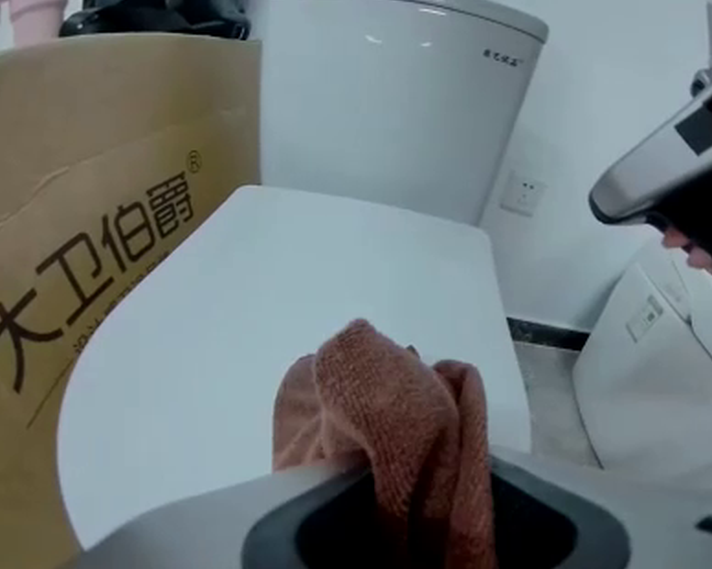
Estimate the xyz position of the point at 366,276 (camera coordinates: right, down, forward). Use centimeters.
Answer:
(1.0, -0.8, 27.4)

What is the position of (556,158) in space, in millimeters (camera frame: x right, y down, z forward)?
(402, -282, 461)

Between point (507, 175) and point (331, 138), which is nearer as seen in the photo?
point (331, 138)

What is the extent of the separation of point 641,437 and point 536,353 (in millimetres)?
406

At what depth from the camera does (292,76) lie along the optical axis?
0.33 meters

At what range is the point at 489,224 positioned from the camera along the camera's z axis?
58.8cm

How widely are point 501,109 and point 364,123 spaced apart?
177mm

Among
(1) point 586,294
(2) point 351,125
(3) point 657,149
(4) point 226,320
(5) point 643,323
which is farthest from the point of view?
(1) point 586,294

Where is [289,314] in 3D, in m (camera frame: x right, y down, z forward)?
(-0.057, 0.025, 0.237)

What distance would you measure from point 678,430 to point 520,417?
19.70 inches

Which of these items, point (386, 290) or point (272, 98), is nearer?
point (386, 290)

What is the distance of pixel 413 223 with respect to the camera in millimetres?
346

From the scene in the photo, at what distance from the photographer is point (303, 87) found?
13.30 inches

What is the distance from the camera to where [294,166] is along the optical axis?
0.40 m

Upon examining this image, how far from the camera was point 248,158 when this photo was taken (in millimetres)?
533

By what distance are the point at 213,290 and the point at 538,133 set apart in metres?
0.61

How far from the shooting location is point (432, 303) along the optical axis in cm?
25.2

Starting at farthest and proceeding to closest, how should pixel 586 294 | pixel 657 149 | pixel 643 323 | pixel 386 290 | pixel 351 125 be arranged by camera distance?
pixel 586 294 > pixel 643 323 > pixel 351 125 > pixel 386 290 > pixel 657 149

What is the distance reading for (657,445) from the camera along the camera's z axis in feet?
0.93

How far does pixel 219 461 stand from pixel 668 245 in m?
0.30

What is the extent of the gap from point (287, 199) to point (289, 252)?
10.9 centimetres

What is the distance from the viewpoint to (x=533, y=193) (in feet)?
1.70

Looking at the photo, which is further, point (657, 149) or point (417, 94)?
point (417, 94)
